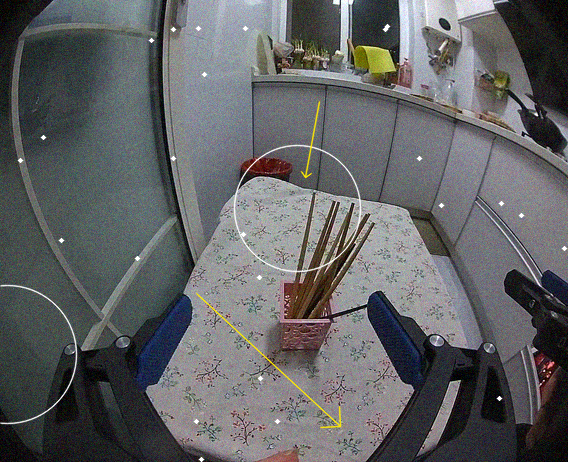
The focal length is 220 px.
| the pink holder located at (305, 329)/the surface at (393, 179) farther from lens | The surface at (393, 179) |
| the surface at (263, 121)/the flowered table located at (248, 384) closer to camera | The flowered table located at (248, 384) |
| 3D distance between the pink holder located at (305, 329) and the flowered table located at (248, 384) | 0.13 metres |
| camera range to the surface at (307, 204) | 0.71 metres |
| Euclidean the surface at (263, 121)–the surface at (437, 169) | 1.09 metres |
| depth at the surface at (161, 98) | 0.28 metres |
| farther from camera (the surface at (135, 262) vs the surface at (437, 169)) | The surface at (437, 169) |
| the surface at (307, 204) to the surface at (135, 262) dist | 0.55 metres |
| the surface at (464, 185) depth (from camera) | 0.82 metres |
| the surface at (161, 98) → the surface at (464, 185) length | 1.30 metres |
